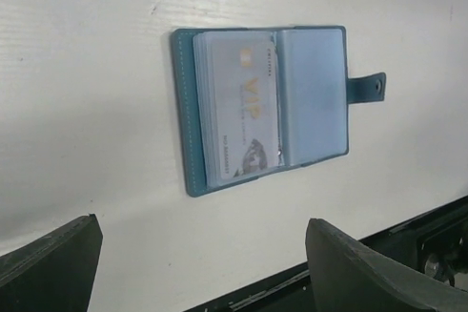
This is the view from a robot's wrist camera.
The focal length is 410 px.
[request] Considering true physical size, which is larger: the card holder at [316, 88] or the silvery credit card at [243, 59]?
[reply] The card holder
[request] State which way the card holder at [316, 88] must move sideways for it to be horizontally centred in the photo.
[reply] Left
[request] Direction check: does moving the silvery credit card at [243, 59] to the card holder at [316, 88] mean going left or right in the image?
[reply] Right
